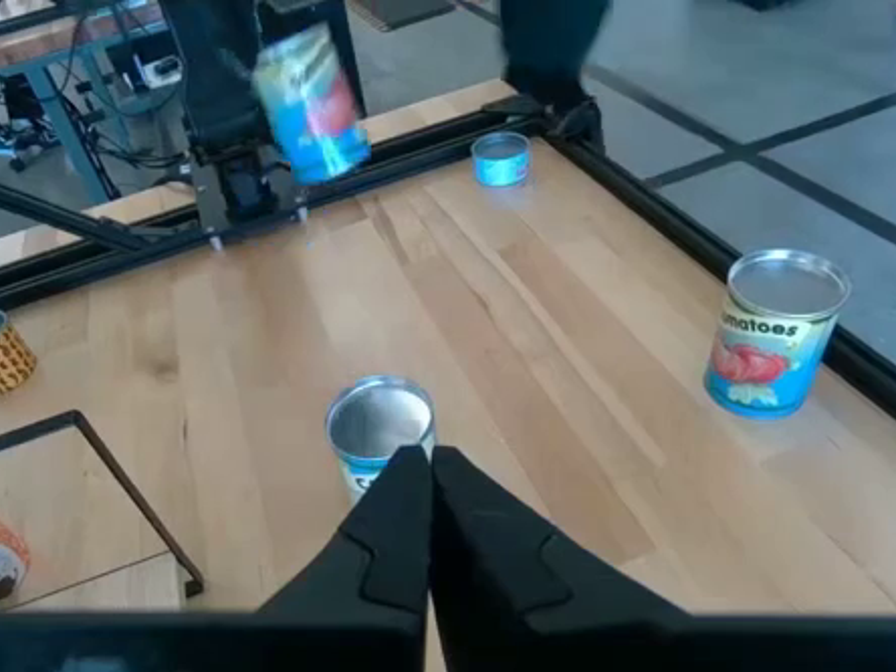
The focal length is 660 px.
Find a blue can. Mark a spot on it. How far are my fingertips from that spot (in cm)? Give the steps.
Where the fingertips would meet: pixel (436, 475), depth ≈ 10.9 cm
Blue can: pixel (301, 83), depth ≈ 46.9 cm
Ahead = object depth - fingertip depth = 46.9 - 10.9 = 36.0 cm
Right of the fingertips ≈ -6.2 cm
Down from the fingertips ≈ -22.0 cm
Straight-line distance = √(ahead² + right² + down²) = √(36.0² + (-6.2)² + (-22.0)²) = 42.6 cm
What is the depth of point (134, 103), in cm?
304.5
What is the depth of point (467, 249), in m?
0.672
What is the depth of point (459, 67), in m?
3.155
